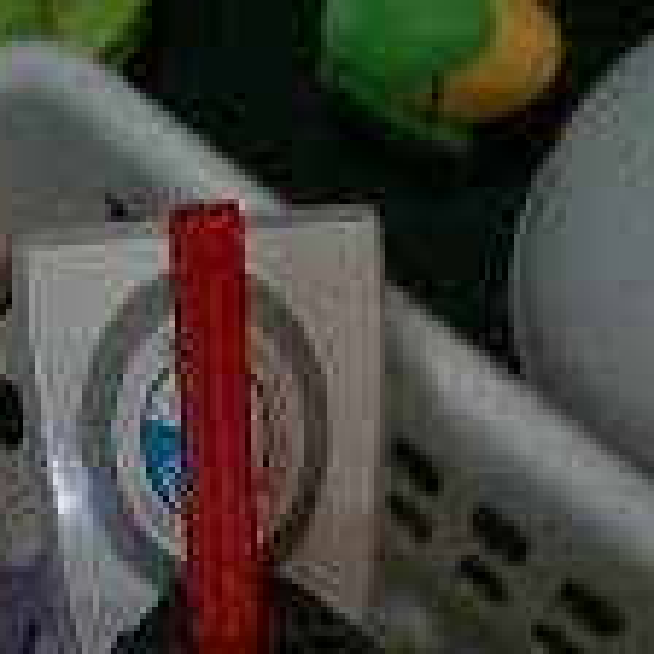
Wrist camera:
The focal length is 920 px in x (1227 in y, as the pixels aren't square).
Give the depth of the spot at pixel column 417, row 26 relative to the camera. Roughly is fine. Roughly 26 cm.
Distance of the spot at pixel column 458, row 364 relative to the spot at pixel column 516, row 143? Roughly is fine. Roughly 11 cm.
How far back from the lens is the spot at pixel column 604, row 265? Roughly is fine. Roughly 22 cm.
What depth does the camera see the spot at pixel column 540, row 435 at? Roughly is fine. Roughly 18 cm.
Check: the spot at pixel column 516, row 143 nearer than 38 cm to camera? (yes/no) Yes.
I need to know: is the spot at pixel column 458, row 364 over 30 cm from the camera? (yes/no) No.
